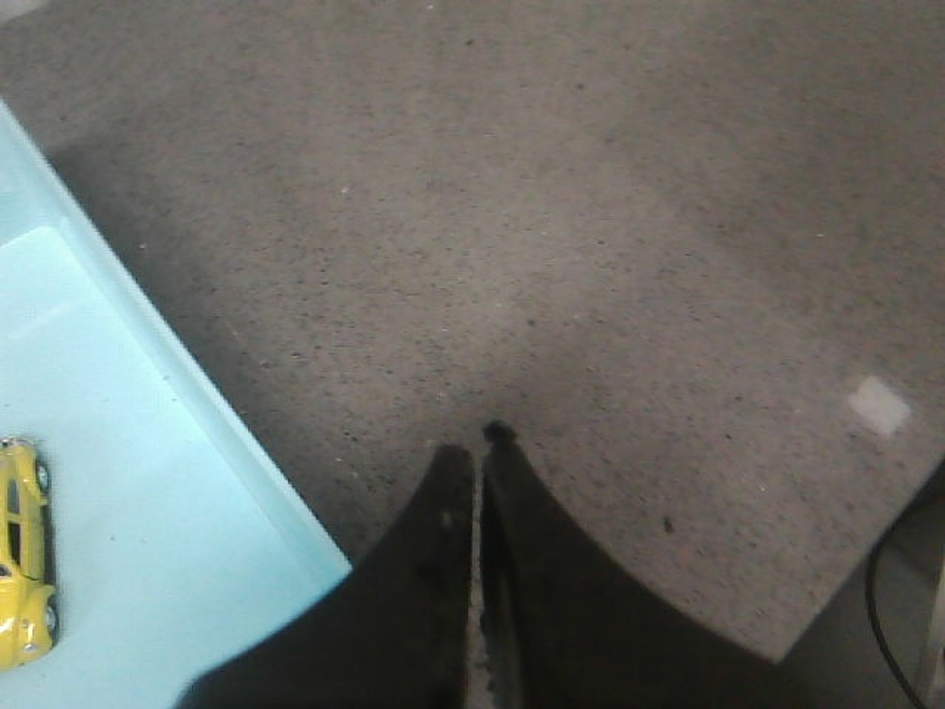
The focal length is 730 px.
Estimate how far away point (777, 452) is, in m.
0.423
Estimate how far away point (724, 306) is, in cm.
46.8
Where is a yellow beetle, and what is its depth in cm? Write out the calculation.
Pixel: (22, 554)
Edge pixels: (28, 440), (28, 662)
Size in the image = 662 - 440 = 222 px
Real size ≈ 10.0 cm
Distance from the camera = focal length · real size / size in the image = 730 · 10.0 / 222 = 32.9 cm
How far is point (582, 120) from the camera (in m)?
0.530
